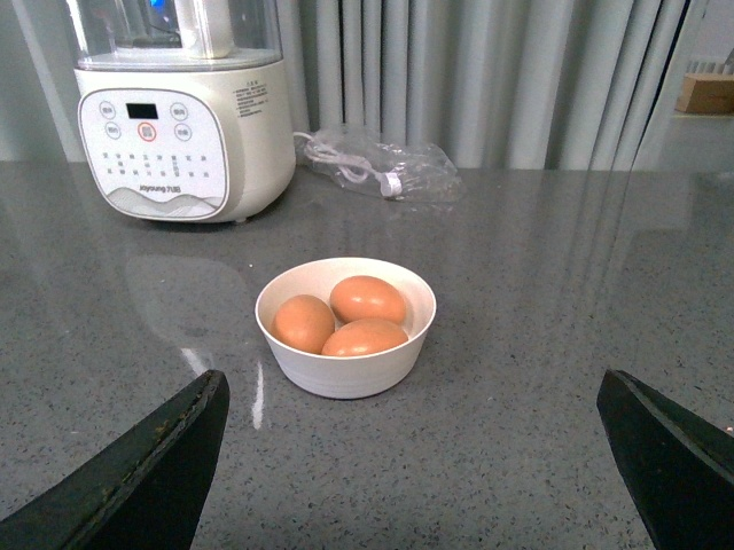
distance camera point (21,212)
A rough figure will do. 573 mm.
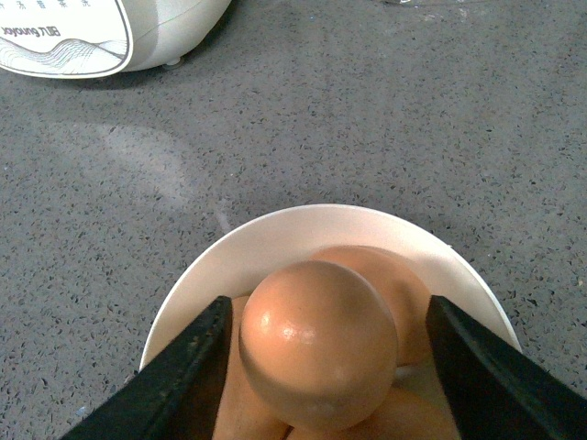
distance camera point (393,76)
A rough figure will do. 253 mm.
